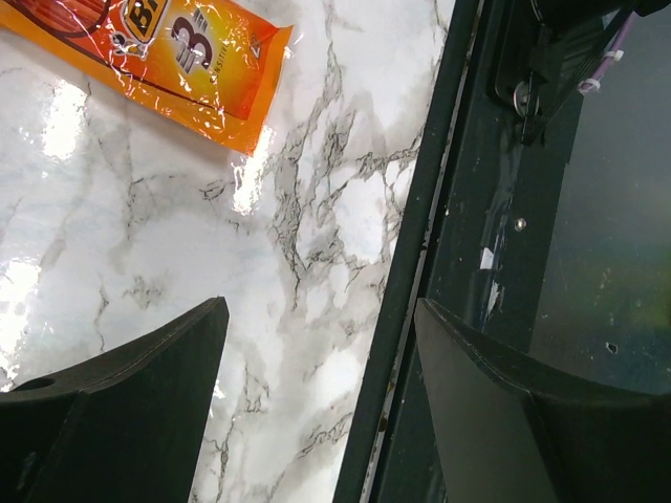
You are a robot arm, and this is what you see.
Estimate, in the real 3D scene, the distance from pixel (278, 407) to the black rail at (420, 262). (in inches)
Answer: 5.4in
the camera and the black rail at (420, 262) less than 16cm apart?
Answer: No
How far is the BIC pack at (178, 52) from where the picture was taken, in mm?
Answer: 178mm
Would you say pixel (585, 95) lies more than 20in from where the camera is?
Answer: No
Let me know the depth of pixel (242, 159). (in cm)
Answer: 22.1cm
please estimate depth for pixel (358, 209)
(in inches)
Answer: 10.2in
